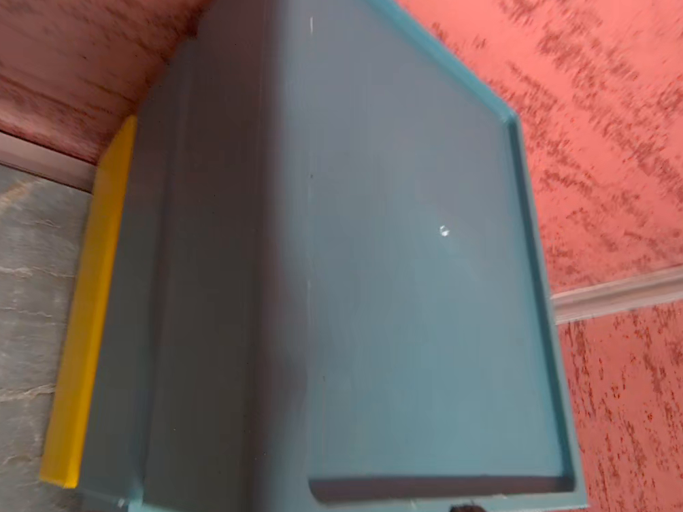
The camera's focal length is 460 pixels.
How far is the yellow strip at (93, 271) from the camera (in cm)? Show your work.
True span ≈ 19.9 cm
Endpoints: (57, 486), (116, 135)
Apparent span = √((116 − 57)² + (486 − 135)²) = 356 px
Distance = focal length × true span ÷ apparent span = 460 × 19.9 ÷ 356 = 25.7 cm
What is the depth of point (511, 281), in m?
0.223
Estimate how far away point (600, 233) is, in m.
0.493
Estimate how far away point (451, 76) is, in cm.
23.4
